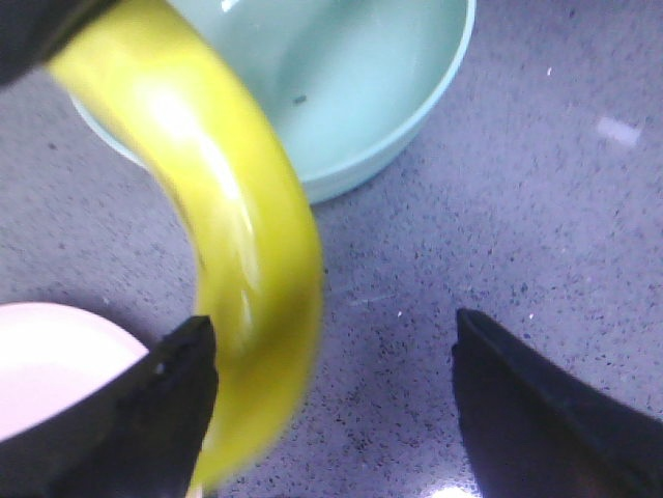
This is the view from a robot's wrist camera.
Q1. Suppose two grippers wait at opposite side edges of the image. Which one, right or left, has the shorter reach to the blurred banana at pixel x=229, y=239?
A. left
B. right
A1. A

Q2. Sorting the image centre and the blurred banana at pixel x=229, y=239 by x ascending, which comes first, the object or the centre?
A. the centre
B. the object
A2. B

